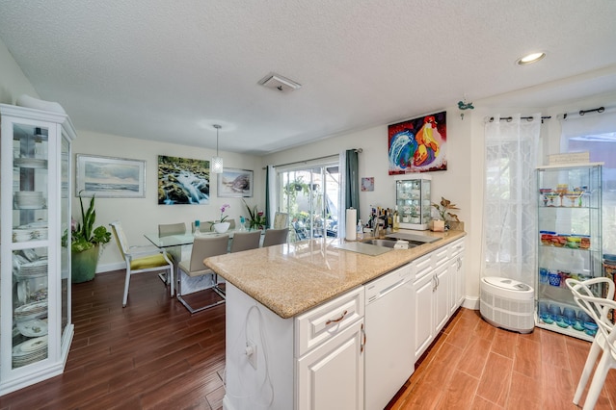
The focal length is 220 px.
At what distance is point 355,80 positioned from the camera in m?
2.03

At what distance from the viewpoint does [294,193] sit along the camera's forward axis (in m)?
5.03

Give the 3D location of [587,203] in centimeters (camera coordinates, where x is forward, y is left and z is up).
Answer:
(212, -264, 1)

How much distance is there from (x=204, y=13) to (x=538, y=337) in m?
3.65

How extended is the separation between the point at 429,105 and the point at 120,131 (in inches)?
179

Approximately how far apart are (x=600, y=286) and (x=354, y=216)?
7.60 feet

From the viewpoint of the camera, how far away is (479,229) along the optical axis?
2.57 meters

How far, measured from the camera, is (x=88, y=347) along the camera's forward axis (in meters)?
1.90

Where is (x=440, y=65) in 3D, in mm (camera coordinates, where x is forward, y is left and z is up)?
(1797, -1062, 1120)

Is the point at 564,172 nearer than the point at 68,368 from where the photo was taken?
No

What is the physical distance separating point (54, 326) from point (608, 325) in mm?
3706

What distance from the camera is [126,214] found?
13.0 ft

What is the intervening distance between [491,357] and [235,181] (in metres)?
5.10

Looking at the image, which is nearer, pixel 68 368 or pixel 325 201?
pixel 68 368

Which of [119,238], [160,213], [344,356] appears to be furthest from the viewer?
[160,213]

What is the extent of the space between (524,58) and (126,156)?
5374mm

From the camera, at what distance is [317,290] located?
95 centimetres

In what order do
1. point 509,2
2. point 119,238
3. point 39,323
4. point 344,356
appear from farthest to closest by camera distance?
point 119,238 > point 39,323 > point 509,2 > point 344,356

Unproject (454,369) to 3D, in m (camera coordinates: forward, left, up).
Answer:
(1.68, -1.10, -1.23)

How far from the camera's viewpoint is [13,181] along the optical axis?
4.78 ft

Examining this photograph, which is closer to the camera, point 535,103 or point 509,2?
point 509,2

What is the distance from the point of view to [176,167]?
444 centimetres

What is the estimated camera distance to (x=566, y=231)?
7.30 feet
